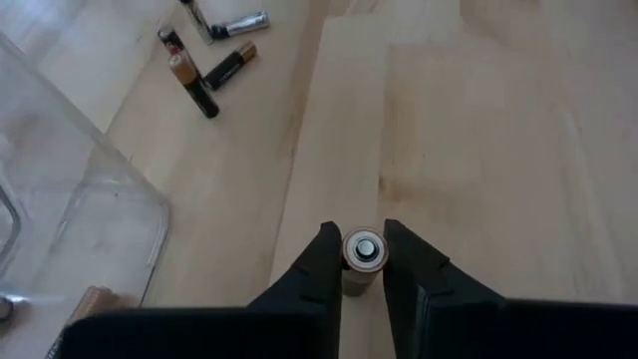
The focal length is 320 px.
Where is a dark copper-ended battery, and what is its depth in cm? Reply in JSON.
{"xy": [182, 68], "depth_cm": 17.3}
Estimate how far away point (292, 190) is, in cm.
16.7
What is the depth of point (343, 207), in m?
0.157
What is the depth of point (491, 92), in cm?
17.4
